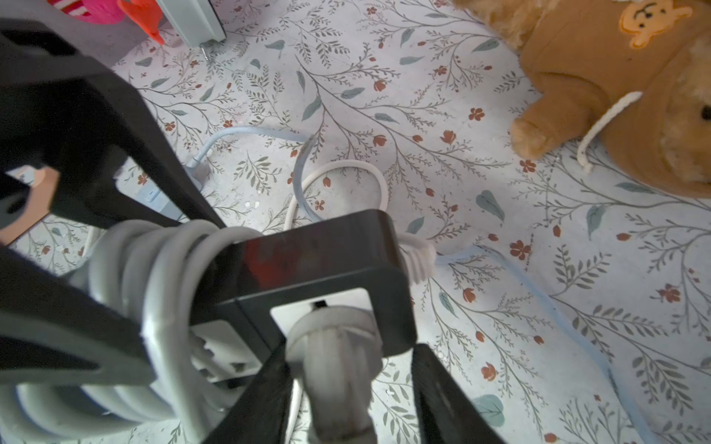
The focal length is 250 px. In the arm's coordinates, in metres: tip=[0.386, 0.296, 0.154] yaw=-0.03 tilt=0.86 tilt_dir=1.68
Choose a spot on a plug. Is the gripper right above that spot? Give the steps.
Plug: at (330, 338)
Where the gripper would land: (354, 358)
Error right in the image ≈ -0.003 m
Error up in the image ≈ 0.007 m
Image right, in the arm's axes = (cos(yaw), sin(yaw)) = (cos(-0.03), sin(-0.03)) = (1.000, -0.030)
Image up, in the arm's axes = (-sin(yaw), cos(yaw)) = (0.030, 1.000)
Move = error right × image right + error up × image up = -0.003 × (1.000, -0.030) + 0.007 × (0.030, 1.000) = (-0.003, 0.007) m
Goal = tip + move = (0.386, 0.296) + (-0.003, 0.007) = (0.383, 0.303) m
Distance to move = √((-0.003)² + 0.007²) = 0.008 m
Lined up (within 0.02 m)? 0.008 < 0.02, so yes
